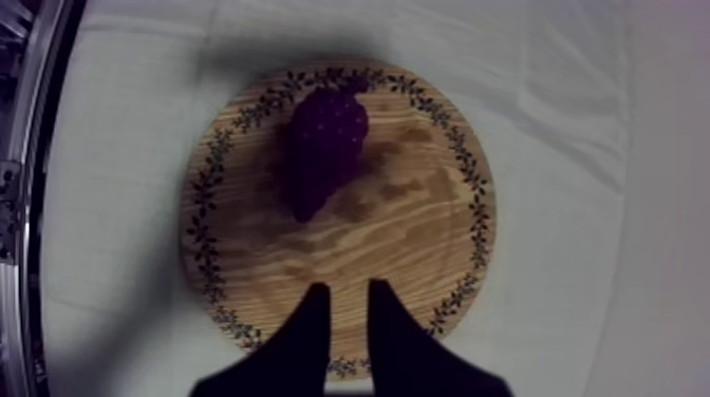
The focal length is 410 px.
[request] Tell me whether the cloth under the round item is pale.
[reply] Yes, the cloth is pale.
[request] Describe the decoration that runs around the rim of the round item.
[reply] A ring of dark leafy sprigs
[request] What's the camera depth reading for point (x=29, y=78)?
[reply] 27.4 centimeters.
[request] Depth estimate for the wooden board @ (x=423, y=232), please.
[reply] 39.8 centimeters.
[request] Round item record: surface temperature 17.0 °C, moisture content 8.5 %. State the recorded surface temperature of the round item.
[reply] 17.0 °C
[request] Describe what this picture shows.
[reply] A dark purple object resembling a bunch of grapes lies on a round wooden board with a decorated border, on a white cloth, with dark gripper fingers at the bottom edge.
